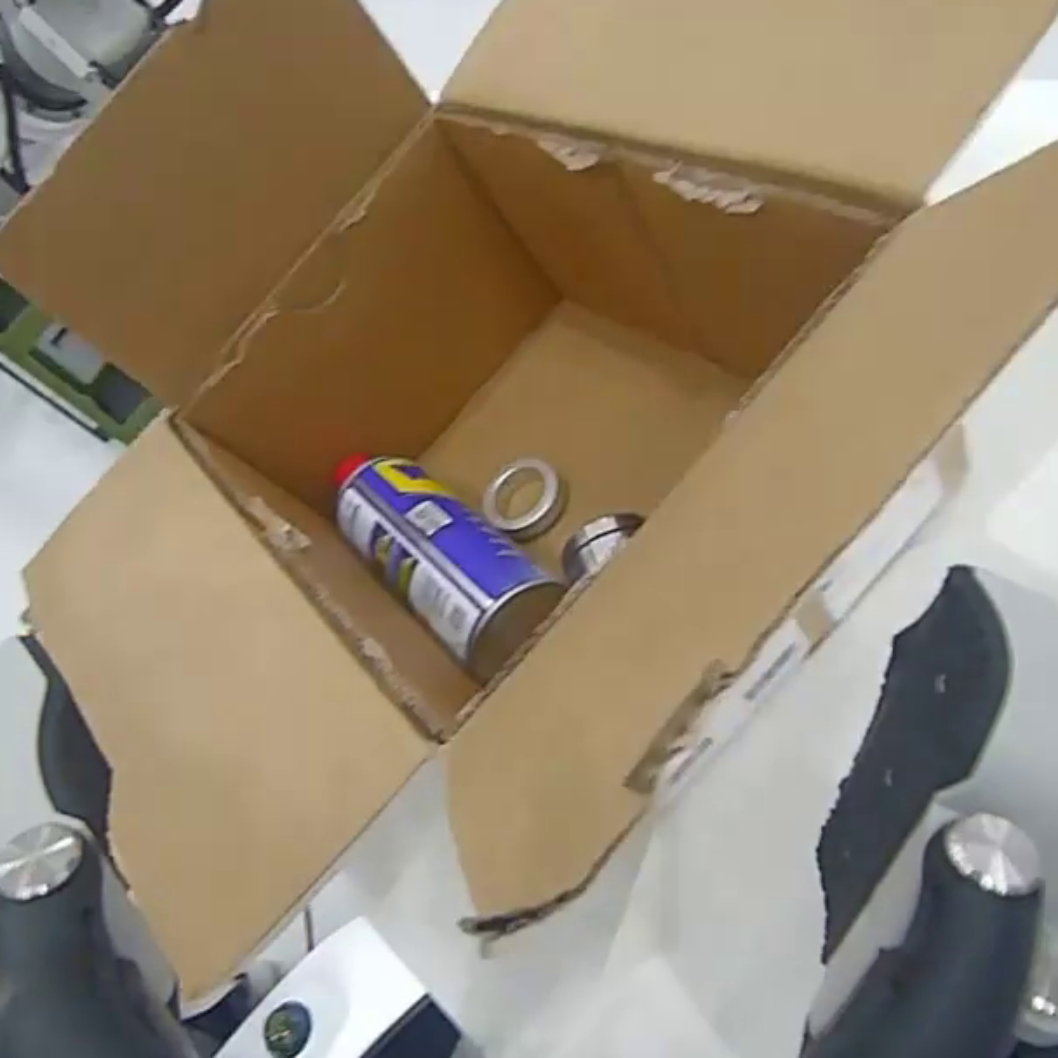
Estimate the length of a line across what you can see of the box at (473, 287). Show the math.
Actual size ≈ 42.1 cm
Edges: (176, 28), (841, 609)
Size in pixels = √((841 - 176)² + (609 - 28)²) = 883 px
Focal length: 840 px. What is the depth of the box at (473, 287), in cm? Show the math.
Depth = focal length · actual size / size in pixels = 840 · 42.1 / 883 = 40.0 cm
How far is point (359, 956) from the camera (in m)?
0.729
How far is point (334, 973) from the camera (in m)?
0.730
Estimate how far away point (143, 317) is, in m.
0.448
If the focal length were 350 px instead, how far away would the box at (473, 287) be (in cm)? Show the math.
Depth = focal length · actual size / size in pixels = 350 · 42.1 / 883 = 16.7 cm
